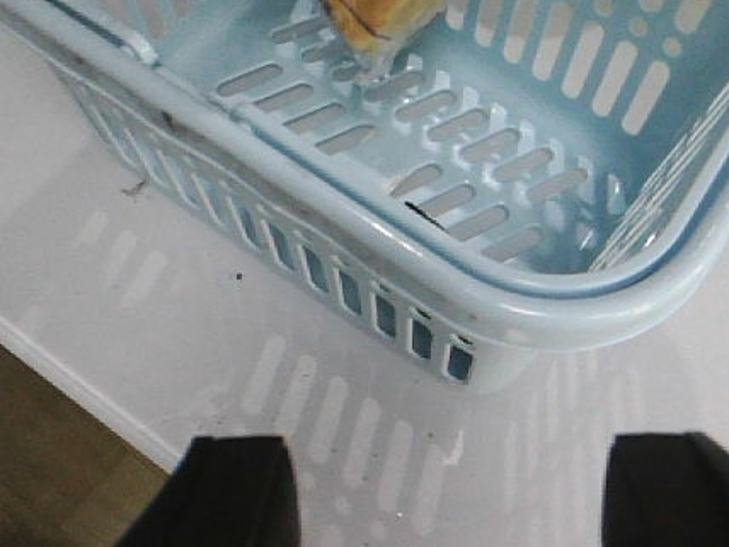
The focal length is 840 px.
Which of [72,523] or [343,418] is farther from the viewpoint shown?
[72,523]

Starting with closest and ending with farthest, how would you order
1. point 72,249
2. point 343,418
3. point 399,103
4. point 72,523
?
point 343,418 → point 72,249 → point 399,103 → point 72,523

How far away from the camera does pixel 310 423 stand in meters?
0.405

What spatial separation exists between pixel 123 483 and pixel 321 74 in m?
0.884

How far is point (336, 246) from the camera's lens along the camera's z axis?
262mm

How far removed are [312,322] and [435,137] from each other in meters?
0.126

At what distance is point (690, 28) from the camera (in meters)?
0.369

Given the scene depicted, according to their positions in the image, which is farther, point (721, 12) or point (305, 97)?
point (305, 97)

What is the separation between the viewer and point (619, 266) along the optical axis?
0.767 ft

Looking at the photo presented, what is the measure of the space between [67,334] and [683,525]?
0.377m

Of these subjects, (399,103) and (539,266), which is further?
(399,103)

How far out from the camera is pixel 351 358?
0.417 m

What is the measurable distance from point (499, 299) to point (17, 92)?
35.3 cm

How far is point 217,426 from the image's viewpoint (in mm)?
405

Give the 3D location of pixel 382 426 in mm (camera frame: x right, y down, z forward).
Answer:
(9, 74, 404)

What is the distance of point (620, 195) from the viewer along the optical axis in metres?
0.448

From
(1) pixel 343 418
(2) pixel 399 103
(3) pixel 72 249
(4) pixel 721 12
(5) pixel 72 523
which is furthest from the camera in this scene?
(5) pixel 72 523

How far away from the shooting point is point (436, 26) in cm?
47.5

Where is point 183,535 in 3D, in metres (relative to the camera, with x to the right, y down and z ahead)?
(-0.019, 0.028, 0.092)

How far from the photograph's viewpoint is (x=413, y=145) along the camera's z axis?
460 mm

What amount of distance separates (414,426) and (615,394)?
0.102 metres

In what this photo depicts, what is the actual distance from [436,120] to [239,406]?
0.622ft

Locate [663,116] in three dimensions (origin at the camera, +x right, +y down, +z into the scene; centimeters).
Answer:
(14.9, -7.8, 41.0)
